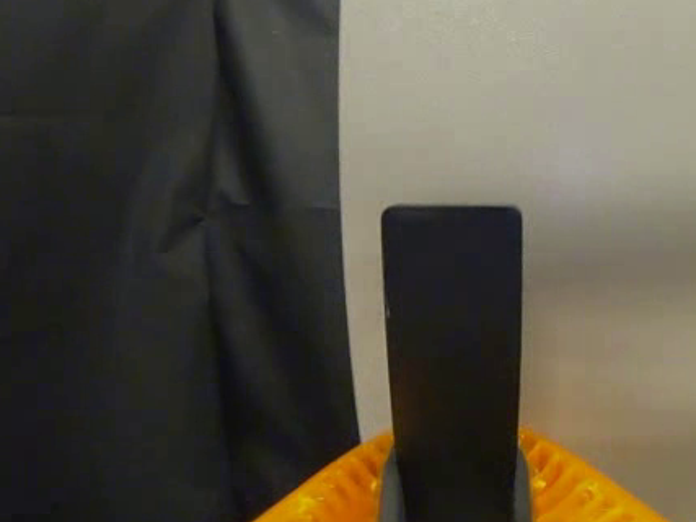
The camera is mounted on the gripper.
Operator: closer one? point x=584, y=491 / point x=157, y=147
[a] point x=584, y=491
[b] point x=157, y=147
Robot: [a]
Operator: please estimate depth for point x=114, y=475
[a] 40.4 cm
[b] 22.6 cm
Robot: [a]
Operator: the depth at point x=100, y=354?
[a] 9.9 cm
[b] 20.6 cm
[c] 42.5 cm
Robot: [c]
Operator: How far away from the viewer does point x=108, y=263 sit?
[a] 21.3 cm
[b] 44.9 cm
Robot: [b]
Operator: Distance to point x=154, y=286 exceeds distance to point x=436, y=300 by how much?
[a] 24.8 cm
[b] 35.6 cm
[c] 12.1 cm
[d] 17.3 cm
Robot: [b]
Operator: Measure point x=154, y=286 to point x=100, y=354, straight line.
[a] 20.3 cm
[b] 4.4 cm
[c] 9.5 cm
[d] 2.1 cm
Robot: [c]
